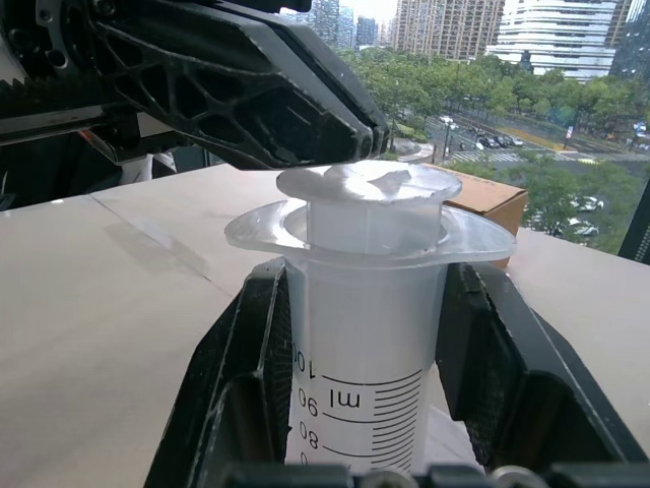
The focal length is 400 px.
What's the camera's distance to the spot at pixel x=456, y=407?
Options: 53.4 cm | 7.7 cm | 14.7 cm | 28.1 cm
7.7 cm
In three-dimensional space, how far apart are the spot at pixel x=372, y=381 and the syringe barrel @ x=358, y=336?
1.1 cm.
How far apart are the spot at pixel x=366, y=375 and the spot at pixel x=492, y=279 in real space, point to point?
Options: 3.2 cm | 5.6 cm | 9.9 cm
3.2 cm
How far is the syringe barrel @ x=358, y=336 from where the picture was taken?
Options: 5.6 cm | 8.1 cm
8.1 cm
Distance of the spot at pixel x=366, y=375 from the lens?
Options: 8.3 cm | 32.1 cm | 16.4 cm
8.3 cm
